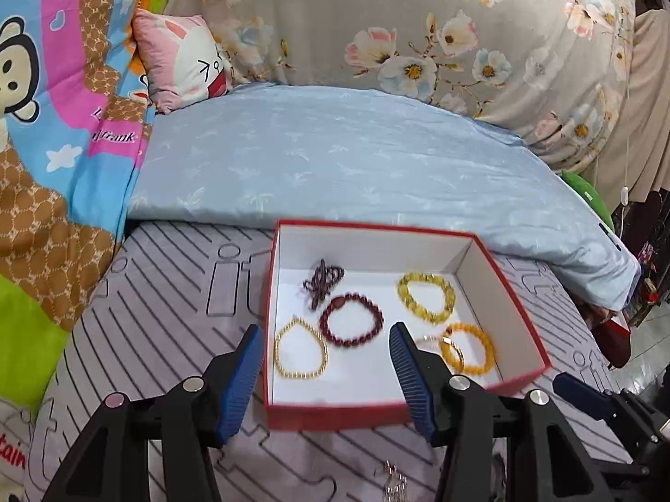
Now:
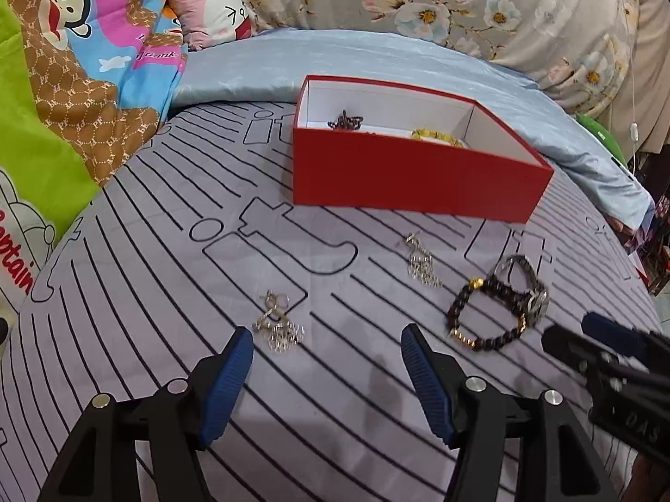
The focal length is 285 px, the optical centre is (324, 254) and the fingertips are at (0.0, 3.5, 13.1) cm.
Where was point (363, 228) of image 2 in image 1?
[342, 458]
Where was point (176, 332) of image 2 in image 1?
out of view
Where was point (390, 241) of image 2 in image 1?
[368, 469]
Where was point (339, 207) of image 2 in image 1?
[317, 432]
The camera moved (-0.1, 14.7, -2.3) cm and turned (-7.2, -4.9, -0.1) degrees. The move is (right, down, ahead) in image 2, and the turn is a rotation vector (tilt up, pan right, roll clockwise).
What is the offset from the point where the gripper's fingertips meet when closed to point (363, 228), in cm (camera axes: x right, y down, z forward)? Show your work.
Same point in image 1: (342, 458)
Lens distortion: too large to triangulate
Estimated depth ~ 20.9 cm
Right of the camera = (x - centre x) * depth / focal length = (363 - 324) * 20.9 / 285 = 2.9 cm
Down from the camera = (y - centre y) * depth / focal length = (228 - 254) * 20.9 / 285 = -1.9 cm
Offset = (right, down, depth) - fingertips = (2.9, -1.9, 20.9) - (0.0, 3.5, 13.1) = (2.9, -5.4, 7.8) cm
Between the fingers? no
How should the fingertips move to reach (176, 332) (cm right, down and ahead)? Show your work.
Same point in image 1: out of view, so can't triangulate
Estimated depth ~ 14.3 cm
Right of the camera ~ -8.5 cm
Down from the camera ~ 4.5 cm
Offset = (right, down, depth) - fingertips = (-8.5, 4.5, 14.3) - (0.0, 3.5, 13.1) = (-8.5, 1.0, 1.2) cm
Between the fingers? no
